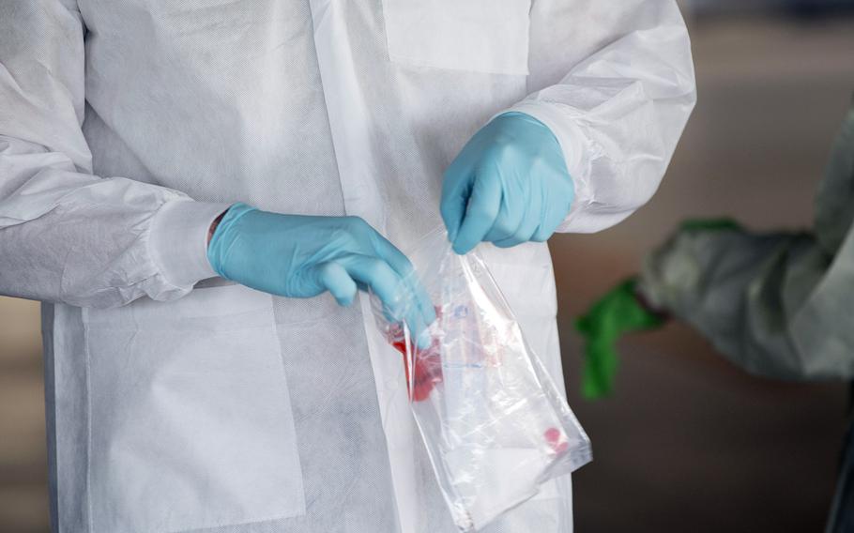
So how far is the point at (x=533, y=252) from the blue latex glove @ (x=318, y=260)?
209 mm.
Along the viewing direction, how far away is the blue latex glove @ (x=318, y=260)?
995 mm.
Distance of the point at (x=247, y=93) from the lens?
1056 mm.
Estimate depth: the point at (x=219, y=304).
1074 mm.
How far is the point at (x=123, y=143) from me, looking through this camera?
1116 mm.
